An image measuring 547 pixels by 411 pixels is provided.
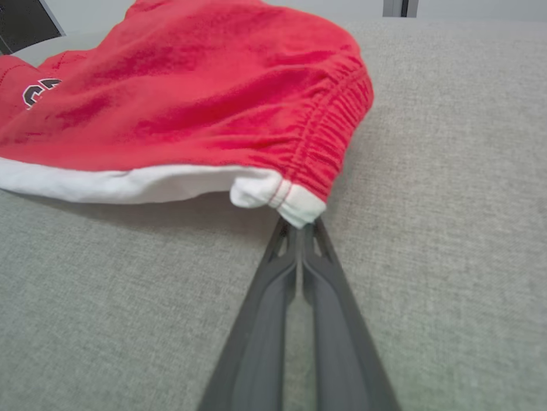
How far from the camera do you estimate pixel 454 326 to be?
0.089 m

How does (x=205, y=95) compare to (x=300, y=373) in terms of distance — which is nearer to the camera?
(x=300, y=373)

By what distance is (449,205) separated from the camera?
114 millimetres

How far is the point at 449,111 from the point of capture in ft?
0.495

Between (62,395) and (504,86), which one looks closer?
(62,395)

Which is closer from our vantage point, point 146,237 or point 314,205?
point 314,205

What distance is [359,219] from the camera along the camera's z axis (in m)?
0.119

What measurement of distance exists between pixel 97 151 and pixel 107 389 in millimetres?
114

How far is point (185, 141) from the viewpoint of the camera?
0.134 meters

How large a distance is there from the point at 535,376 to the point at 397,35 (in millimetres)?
257

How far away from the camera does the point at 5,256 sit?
6.13 inches

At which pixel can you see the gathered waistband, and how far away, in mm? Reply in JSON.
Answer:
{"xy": [333, 130], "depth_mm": 108}

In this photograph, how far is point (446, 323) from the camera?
0.296ft

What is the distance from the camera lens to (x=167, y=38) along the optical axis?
15.4 centimetres

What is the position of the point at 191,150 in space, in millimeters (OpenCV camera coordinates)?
(-34, -23, 123)

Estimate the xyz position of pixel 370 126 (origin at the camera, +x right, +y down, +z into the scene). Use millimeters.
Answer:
(54, -44, 154)

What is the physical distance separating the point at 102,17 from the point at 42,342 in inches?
37.46

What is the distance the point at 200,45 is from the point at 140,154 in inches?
2.58
